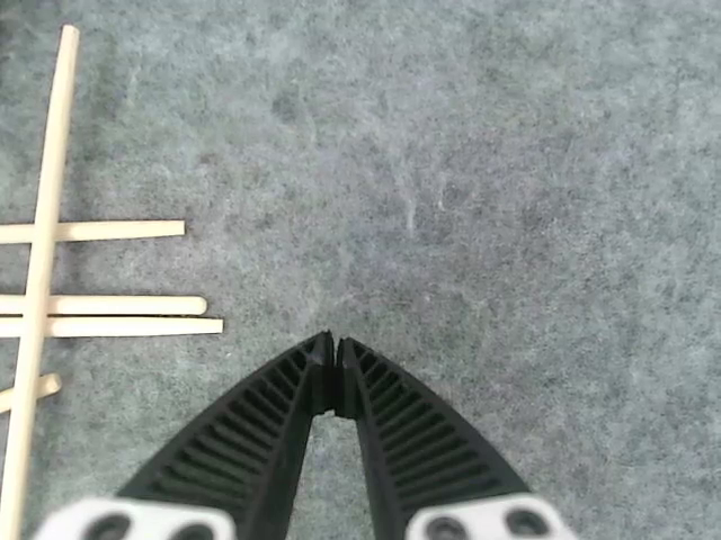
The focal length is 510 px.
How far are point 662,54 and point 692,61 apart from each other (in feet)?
0.036

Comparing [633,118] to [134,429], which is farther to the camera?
[633,118]

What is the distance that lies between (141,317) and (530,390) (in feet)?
0.403

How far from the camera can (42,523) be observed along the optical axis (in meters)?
0.146

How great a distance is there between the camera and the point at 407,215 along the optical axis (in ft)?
0.541

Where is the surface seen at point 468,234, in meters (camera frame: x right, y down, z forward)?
(0.032, -0.012, 0.167)

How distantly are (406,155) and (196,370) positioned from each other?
95 mm

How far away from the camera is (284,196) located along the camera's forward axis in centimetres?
16.3

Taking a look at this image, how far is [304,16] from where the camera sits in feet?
0.560

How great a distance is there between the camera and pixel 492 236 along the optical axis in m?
0.167

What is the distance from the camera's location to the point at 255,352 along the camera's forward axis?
158 millimetres

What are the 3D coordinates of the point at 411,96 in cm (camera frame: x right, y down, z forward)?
(1.3, -5.8, 17.0)

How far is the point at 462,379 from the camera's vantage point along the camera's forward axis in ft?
0.531

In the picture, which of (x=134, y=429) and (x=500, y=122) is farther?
(x=500, y=122)

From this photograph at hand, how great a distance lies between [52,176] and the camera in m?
0.145

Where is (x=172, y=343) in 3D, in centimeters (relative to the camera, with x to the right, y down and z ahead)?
(-6.1, 2.2, 15.7)

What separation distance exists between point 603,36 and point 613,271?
83 mm

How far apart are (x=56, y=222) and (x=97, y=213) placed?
0.47 inches

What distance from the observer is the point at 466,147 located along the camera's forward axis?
0.555 feet

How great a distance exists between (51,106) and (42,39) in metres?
0.036
